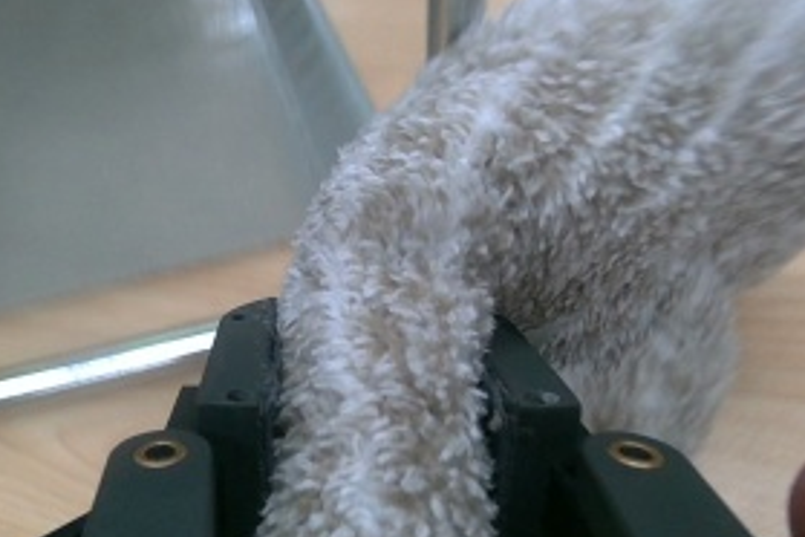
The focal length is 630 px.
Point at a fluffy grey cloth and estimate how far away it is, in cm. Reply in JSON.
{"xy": [509, 264], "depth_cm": 9.2}
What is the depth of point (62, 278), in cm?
18.4
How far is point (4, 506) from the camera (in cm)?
14.3
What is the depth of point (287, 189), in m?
0.195
